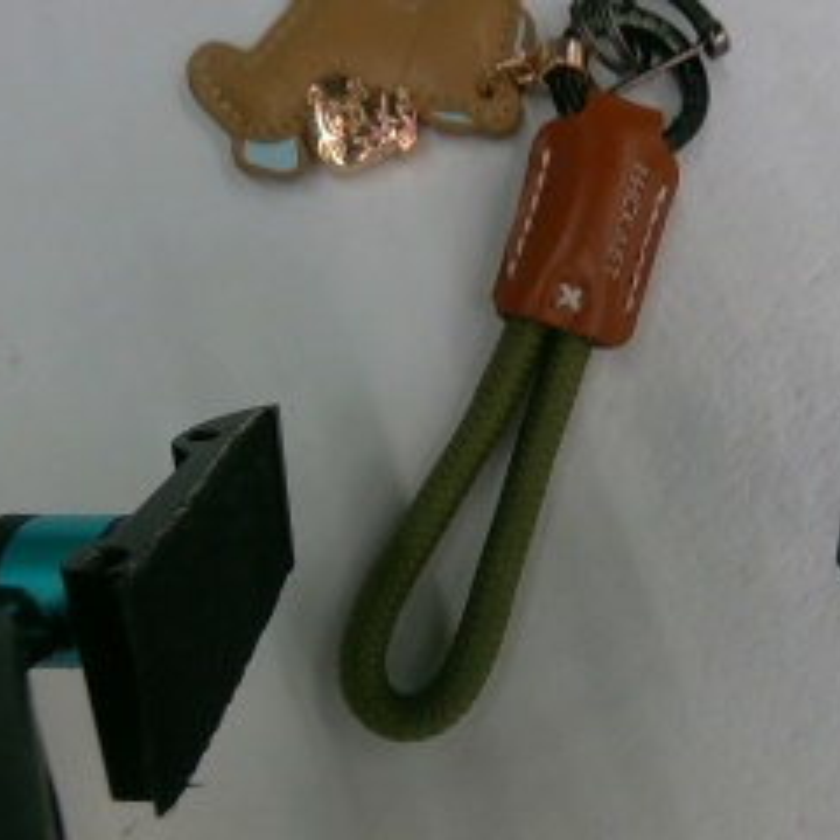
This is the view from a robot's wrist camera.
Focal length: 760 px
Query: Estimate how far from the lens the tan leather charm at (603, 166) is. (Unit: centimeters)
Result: From the viewpoint of this photo, the tan leather charm at (603, 166) is 12.0 centimeters away.
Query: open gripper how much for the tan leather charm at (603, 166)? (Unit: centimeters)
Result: The estimated width of the tan leather charm at (603, 166) is 2.3 centimeters.
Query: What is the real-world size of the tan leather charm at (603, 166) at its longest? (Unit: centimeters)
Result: The estimate for the length of the tan leather charm at (603, 166) is 3.7 centimeters.
